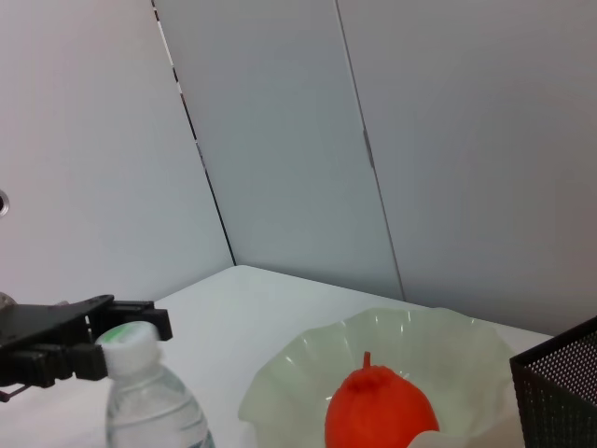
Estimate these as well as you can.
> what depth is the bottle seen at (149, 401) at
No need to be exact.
Close to 0.33 m.
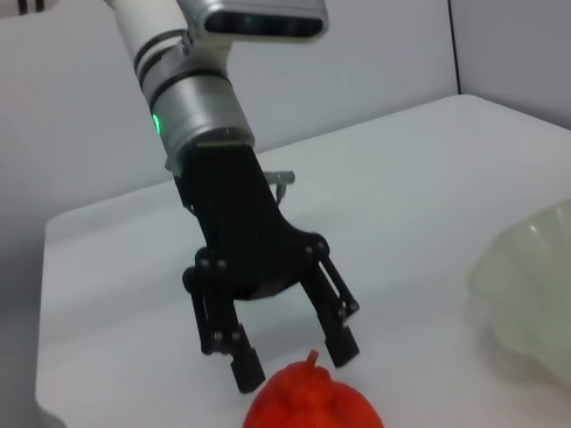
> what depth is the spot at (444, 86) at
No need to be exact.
Close to 1.01 m.
